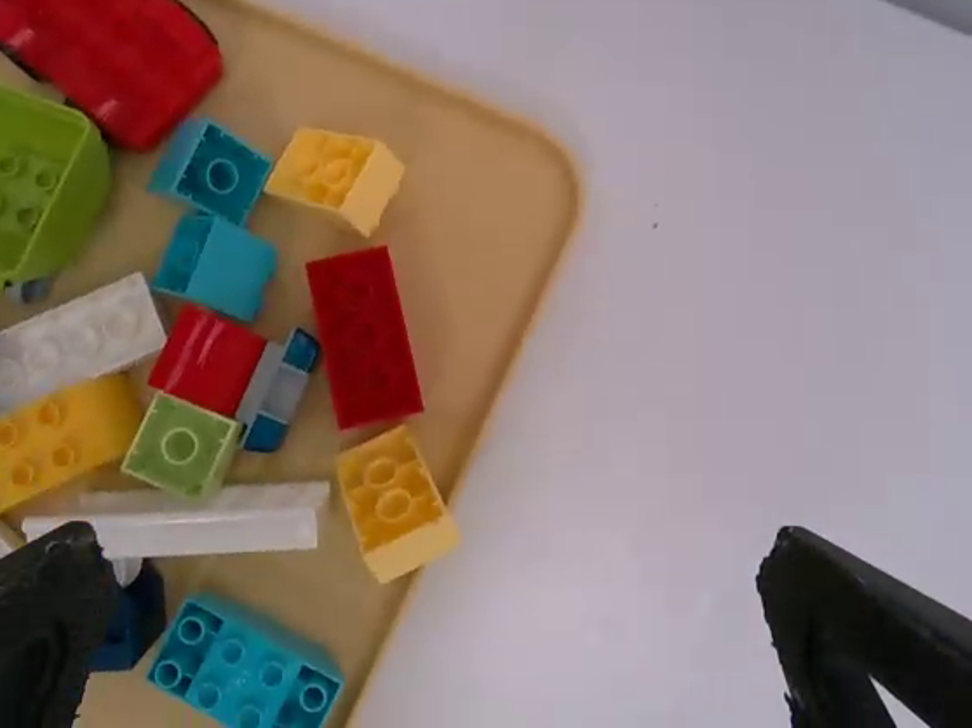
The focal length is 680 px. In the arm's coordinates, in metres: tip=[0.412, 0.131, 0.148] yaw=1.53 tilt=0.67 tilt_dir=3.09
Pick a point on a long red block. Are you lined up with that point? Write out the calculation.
Long red block: at (363, 337)
Spot straight below the gripper: (431, 505)
Gap right in the image ≈ -0.025 m
Gap up in the image ≈ 0.060 m
Image right, in the arm's axes = (cos(yaw), sin(yaw)) = (cos(1.53), sin(1.53)) = (0.041, 0.999)
Image up, in the arm's axes = (-sin(yaw), cos(yaw)) = (-0.999, 0.041)
Move = gap right * image right + gap up * image up = -0.025 * (0.041, 0.999) + 0.060 * (-0.999, 0.041) = (-0.061, -0.023) m
Goal = tip + move = (0.412, 0.131) + (-0.061, -0.023) = (0.351, 0.108) m
Distance to move = sqrt((-0.061)^2 + (-0.023)^2) = 0.065 m
Lined up (within 0.02 m)? 0.065 >= 0.02, so no
